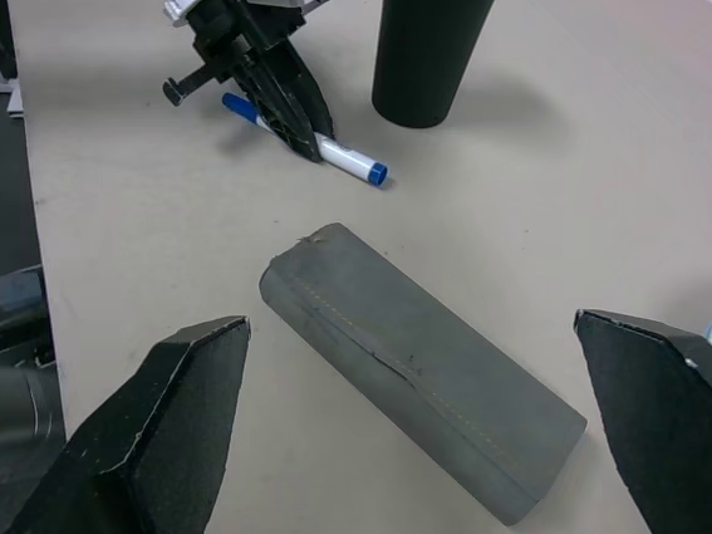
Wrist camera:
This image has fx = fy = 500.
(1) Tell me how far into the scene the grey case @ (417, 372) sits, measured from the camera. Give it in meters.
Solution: About 0.210 m.
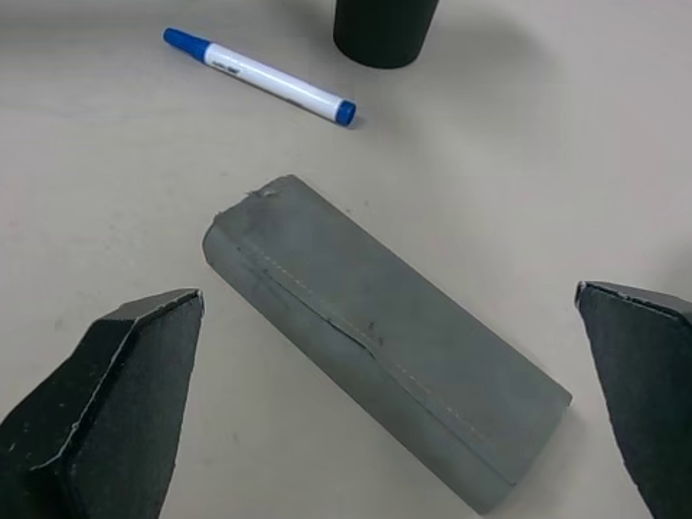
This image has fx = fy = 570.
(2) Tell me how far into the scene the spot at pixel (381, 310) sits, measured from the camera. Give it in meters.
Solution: About 0.223 m.
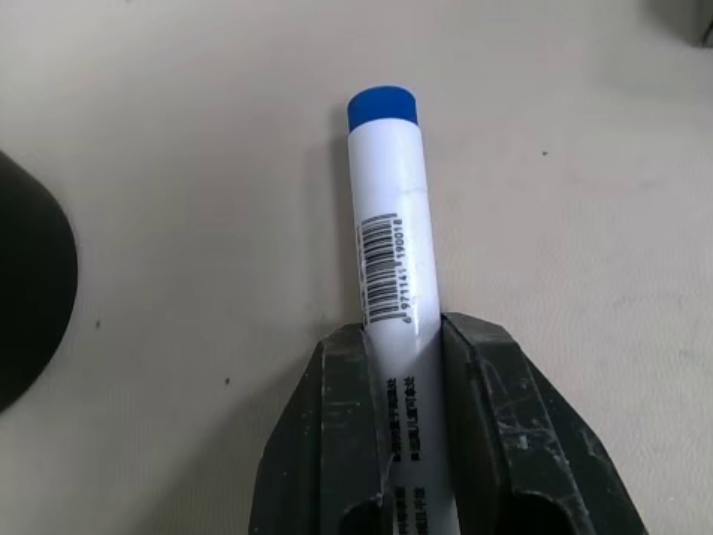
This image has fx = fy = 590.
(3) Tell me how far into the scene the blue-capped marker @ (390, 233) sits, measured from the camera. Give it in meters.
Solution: About 0.103 m.
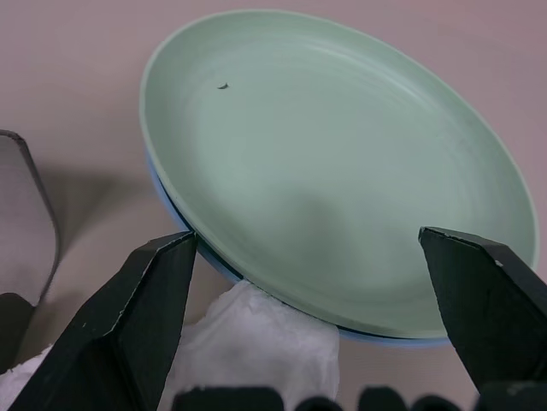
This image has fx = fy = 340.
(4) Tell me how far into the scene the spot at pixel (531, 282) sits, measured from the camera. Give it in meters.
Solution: About 0.067 m.
